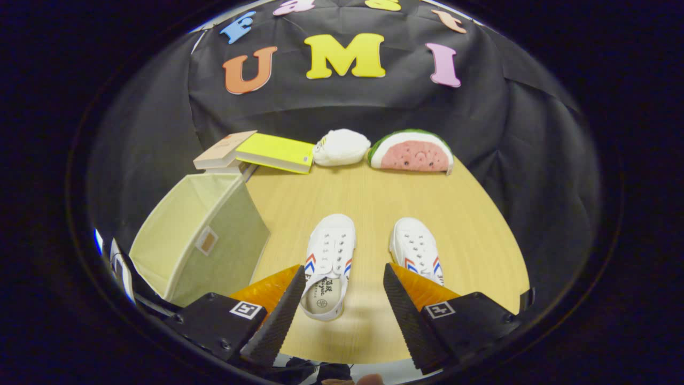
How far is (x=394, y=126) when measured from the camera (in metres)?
0.727

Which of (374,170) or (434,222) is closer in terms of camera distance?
(434,222)

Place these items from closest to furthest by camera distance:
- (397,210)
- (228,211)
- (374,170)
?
(228,211) → (397,210) → (374,170)

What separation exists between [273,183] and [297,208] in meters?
0.162

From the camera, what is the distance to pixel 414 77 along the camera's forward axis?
0.548 metres

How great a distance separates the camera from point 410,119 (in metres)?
0.697

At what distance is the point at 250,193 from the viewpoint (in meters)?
0.464

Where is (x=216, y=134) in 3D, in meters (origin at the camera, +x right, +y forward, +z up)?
(-0.750, 0.710, 0.407)

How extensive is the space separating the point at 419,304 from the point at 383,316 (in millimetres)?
181

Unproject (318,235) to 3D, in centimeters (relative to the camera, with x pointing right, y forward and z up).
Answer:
(-5.1, 29.5, -8.0)

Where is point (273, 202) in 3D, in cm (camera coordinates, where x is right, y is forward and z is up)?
(-19.6, 42.9, -1.9)

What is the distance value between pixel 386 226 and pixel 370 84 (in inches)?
26.87

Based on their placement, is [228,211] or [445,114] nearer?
[228,211]

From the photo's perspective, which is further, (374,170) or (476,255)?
(374,170)

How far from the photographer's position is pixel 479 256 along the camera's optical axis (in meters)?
0.263

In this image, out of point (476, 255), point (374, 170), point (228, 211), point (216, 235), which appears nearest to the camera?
point (216, 235)

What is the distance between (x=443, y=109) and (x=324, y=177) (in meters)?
0.700

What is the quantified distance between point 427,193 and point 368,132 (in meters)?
0.466

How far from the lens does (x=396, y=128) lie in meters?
0.730

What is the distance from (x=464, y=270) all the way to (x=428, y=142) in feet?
1.342

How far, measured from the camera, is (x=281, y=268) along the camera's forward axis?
26.9 cm

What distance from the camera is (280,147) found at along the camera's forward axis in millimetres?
544

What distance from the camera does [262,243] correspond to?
324mm
